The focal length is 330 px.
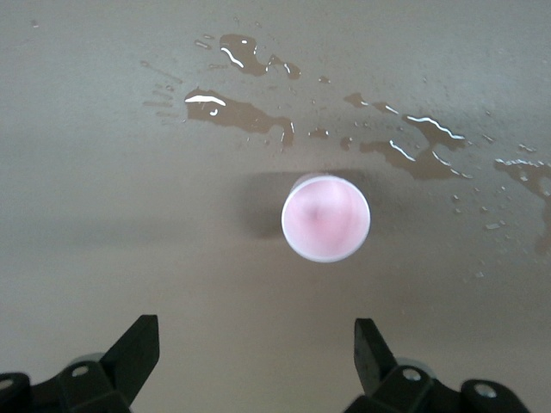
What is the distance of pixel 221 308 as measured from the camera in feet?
1.346

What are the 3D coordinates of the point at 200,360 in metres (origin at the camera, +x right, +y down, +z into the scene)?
(-0.102, 0.195, 0.432)

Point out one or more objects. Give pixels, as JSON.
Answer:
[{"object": "cup", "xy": [325, 216]}]

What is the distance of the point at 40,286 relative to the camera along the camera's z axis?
1.309ft

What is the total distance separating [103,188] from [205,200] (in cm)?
11.2

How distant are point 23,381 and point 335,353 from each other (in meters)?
0.389

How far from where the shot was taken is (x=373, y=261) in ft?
1.294

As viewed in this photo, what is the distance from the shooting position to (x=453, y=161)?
14.18 inches

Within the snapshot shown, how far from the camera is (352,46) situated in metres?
0.326

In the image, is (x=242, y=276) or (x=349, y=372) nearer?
(x=242, y=276)

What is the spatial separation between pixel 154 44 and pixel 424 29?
0.264 meters

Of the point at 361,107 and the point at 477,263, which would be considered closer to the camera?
the point at 361,107

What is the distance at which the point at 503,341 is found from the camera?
0.429m

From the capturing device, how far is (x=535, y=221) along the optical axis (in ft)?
1.252

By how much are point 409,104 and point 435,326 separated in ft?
0.908

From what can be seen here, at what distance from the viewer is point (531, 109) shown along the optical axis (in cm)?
34.5

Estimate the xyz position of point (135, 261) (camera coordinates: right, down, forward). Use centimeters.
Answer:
(-16.8, 6.1, 39.1)

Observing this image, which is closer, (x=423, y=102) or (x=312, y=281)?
(x=423, y=102)
